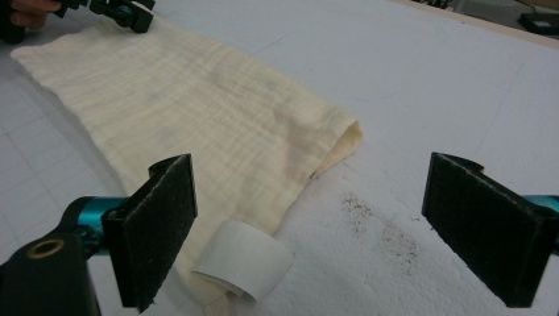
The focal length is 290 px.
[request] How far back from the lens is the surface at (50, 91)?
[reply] 24.7 cm
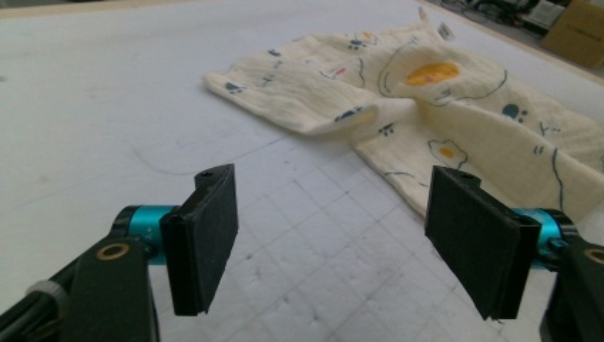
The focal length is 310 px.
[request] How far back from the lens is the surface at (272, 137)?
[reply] 20.2 cm
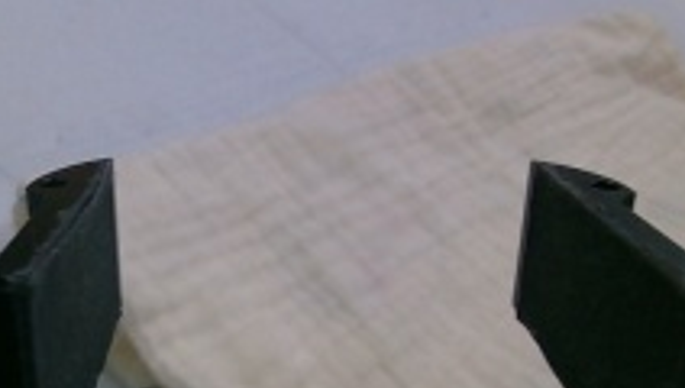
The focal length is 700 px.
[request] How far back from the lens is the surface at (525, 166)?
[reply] 27.1 cm
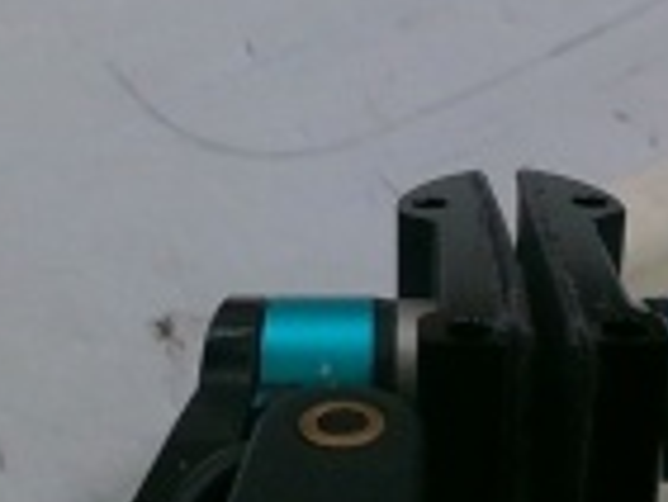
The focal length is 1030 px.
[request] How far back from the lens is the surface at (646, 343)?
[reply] 7.6 cm
